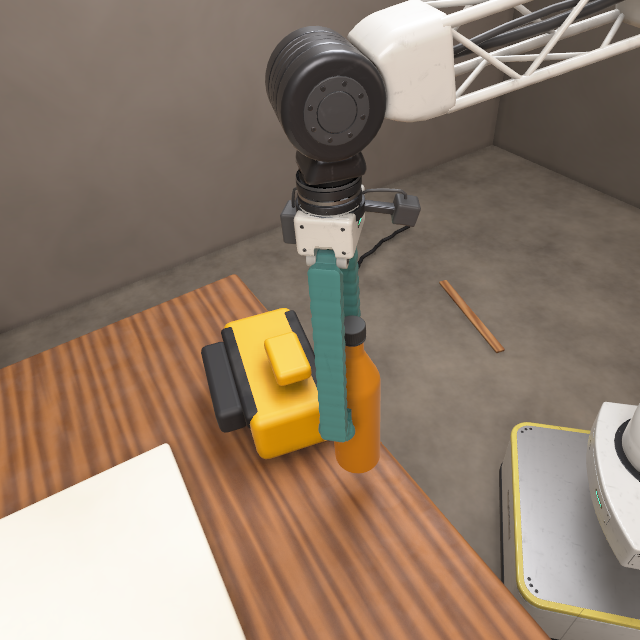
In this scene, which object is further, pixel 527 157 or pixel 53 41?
pixel 527 157

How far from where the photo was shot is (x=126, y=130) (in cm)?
222.5

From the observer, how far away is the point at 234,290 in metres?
1.251

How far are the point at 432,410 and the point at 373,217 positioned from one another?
4.522ft

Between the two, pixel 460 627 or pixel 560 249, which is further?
pixel 560 249

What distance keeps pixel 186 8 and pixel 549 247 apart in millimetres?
1990

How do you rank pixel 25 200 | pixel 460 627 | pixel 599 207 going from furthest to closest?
pixel 599 207 > pixel 25 200 > pixel 460 627

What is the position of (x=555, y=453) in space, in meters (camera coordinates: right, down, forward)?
(0.657, 0.373, 1.446)

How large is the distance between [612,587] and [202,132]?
2273mm

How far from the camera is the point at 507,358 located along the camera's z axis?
82.32 inches

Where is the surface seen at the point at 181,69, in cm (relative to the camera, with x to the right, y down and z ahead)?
(-59.0, -106.7, 220.8)

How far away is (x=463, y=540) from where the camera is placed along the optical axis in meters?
0.771

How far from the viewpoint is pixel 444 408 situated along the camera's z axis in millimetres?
1931

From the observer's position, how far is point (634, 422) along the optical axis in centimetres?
108.9

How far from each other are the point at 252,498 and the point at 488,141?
327.7 centimetres

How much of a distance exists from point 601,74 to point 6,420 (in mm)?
3063

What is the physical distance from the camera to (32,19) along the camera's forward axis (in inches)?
72.86

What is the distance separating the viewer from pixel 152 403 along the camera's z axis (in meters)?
1.007

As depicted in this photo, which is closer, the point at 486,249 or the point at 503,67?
the point at 503,67

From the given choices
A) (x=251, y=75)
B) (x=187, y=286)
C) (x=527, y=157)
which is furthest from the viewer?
(x=527, y=157)

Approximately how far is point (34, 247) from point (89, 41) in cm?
89.2

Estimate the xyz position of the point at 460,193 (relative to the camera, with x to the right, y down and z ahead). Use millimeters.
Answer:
(834, -751, 3076)

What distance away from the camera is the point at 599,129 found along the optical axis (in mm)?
2834
